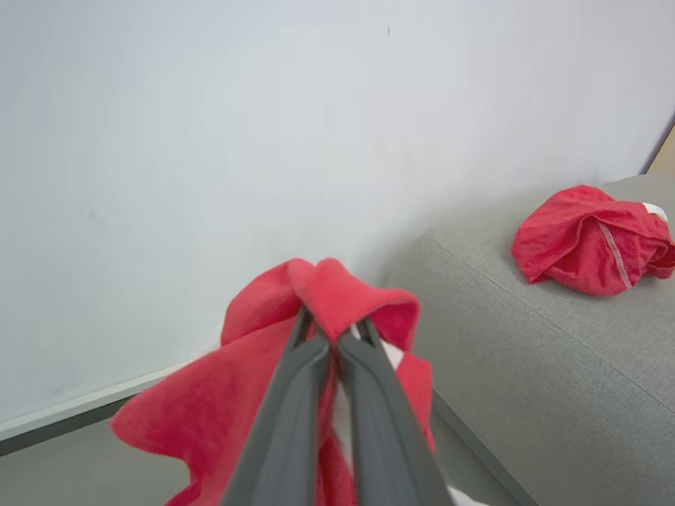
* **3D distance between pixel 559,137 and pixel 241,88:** 84.1 centimeters
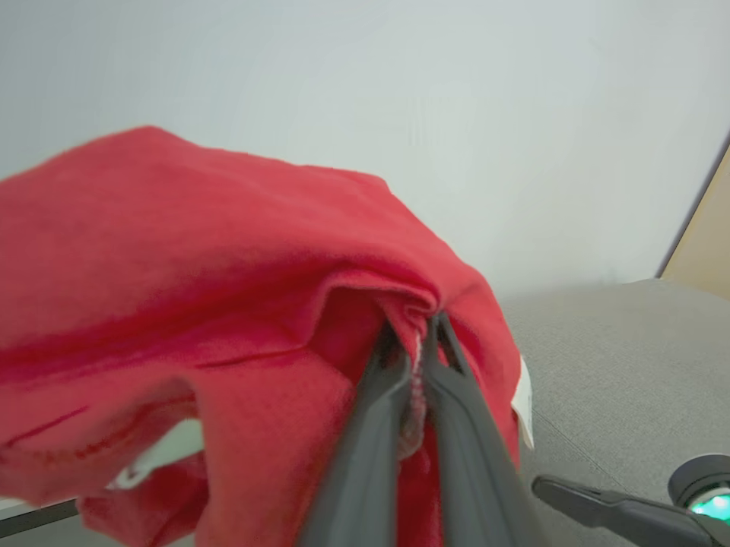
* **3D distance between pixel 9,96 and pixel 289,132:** 26.8 centimeters
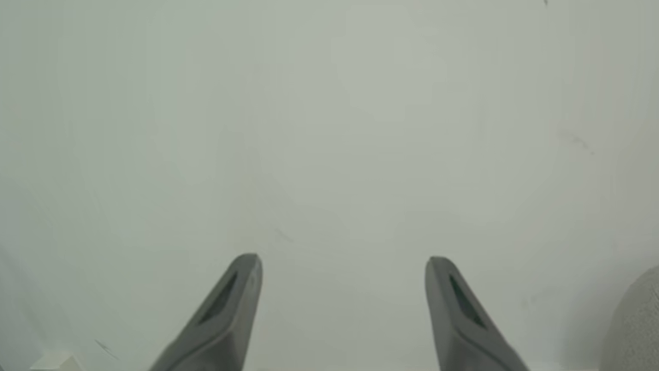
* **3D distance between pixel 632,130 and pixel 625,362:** 27.1 centimeters
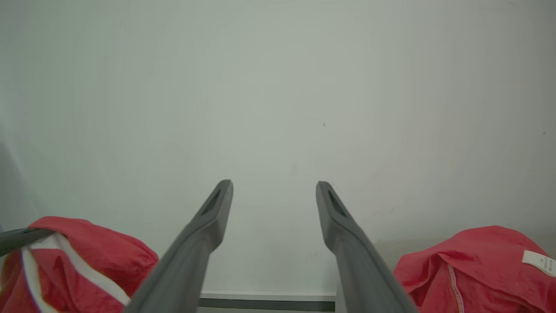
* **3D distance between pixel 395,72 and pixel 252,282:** 73.2 centimeters
